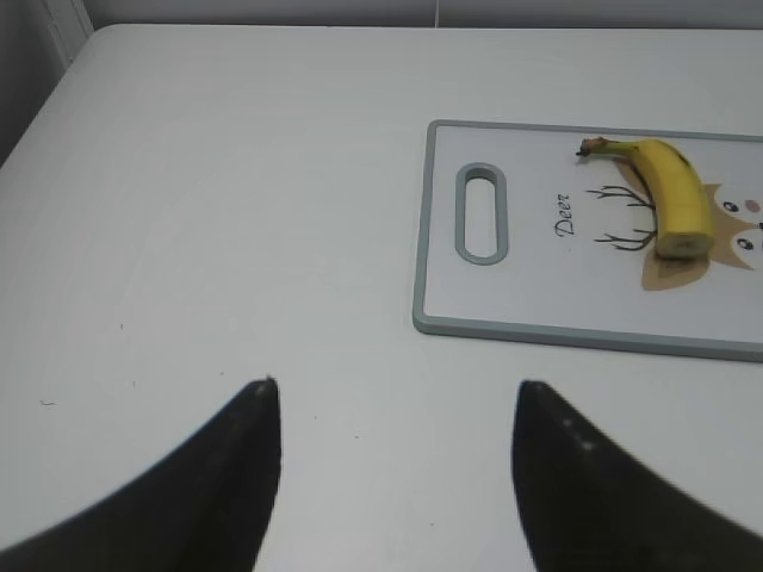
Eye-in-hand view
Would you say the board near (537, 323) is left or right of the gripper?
Right
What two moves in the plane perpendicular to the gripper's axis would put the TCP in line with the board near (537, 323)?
9.9 cm to the right and 10.2 cm down
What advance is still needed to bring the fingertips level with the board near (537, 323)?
Roughly 26.0 cm
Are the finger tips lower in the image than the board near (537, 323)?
Yes
